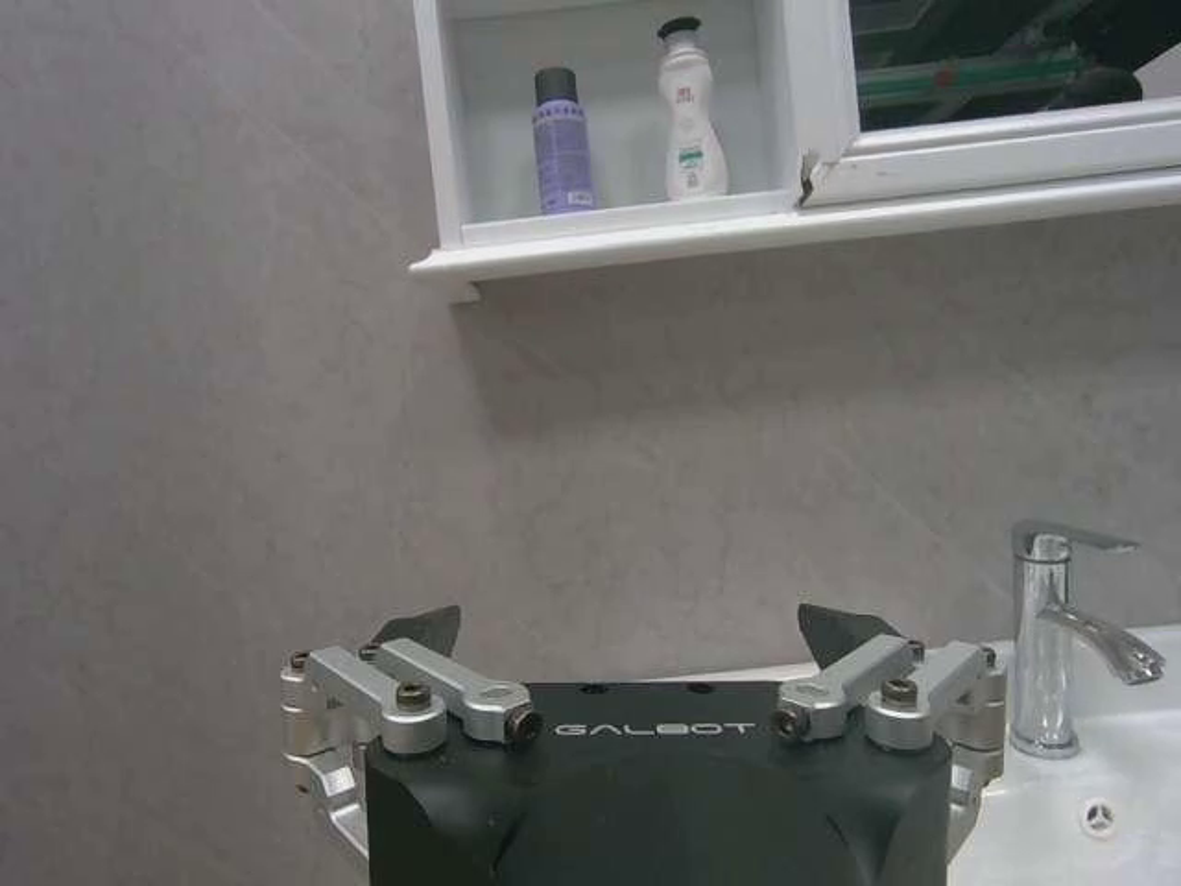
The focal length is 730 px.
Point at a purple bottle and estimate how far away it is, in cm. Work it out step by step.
Location: (563, 139)
Edges: (552, 69), (569, 210)
Size in the image = √((569 - 552)² + (210 - 69)²) = 142 px
True size ≈ 11.0 cm
Distance = focal length · true size / size in the image = 730 · 11.0 / 142 = 56.5 cm
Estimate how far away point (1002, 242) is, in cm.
65.0
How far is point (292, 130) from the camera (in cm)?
65.6
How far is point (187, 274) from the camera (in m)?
0.665
